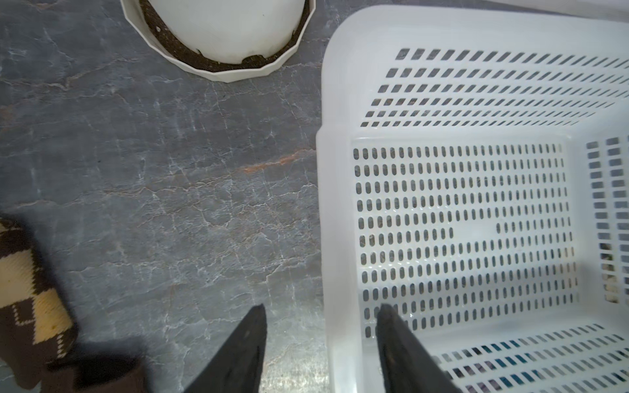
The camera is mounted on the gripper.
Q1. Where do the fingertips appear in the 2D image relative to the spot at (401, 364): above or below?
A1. above

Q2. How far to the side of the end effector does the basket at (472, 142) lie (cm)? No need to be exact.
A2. right by 16 centimeters

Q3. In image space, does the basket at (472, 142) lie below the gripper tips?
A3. no

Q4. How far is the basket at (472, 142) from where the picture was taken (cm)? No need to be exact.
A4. roughly 22 centimeters

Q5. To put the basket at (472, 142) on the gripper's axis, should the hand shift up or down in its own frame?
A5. up

